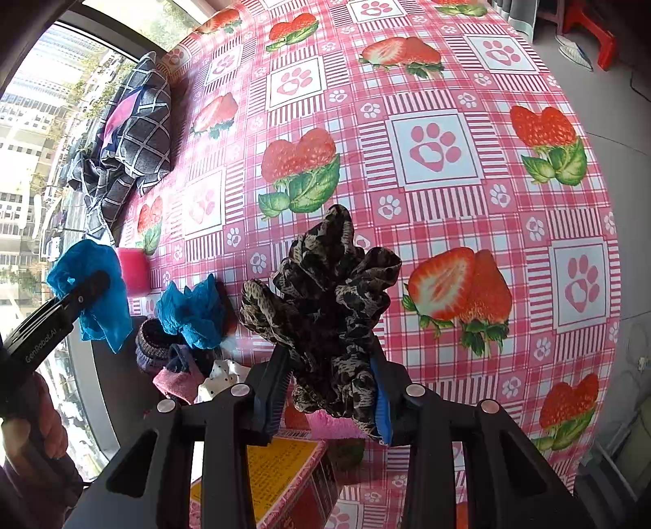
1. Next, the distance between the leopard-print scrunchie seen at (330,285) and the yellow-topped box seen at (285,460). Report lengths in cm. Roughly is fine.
15 centimetres
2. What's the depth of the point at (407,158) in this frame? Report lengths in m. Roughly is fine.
0.18 metres
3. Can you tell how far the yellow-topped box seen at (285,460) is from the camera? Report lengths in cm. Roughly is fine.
16 centimetres
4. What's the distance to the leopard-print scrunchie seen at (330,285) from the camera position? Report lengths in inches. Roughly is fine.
4 inches
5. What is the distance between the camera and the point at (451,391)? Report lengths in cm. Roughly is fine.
17 centimetres
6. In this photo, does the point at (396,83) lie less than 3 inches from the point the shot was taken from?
No
